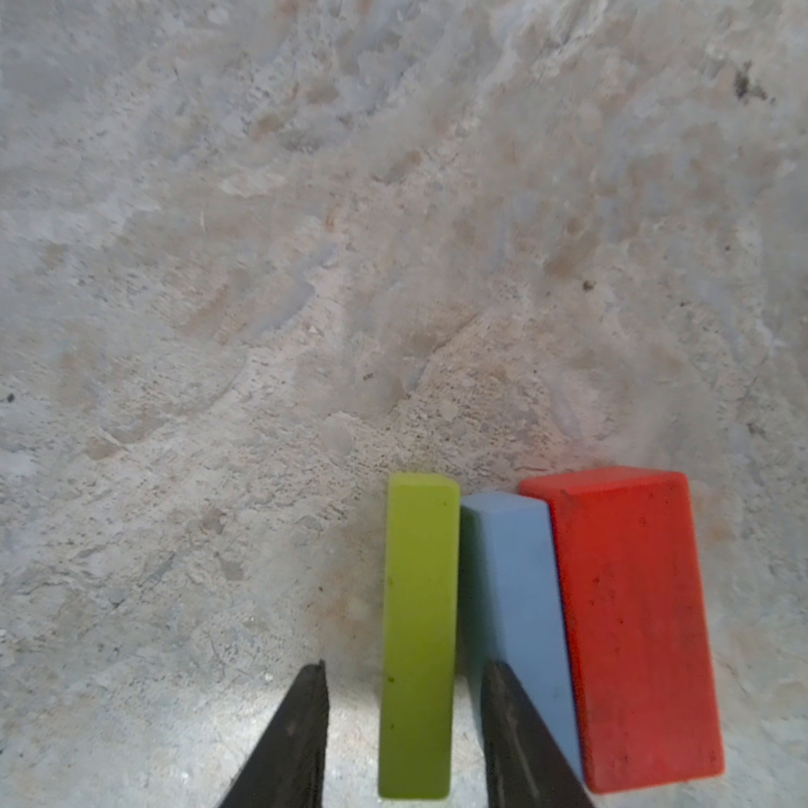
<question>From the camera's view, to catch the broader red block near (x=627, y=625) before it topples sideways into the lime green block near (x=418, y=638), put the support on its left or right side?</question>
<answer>left</answer>
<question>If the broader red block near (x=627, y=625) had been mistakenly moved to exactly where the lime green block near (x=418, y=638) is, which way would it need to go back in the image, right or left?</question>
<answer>right</answer>
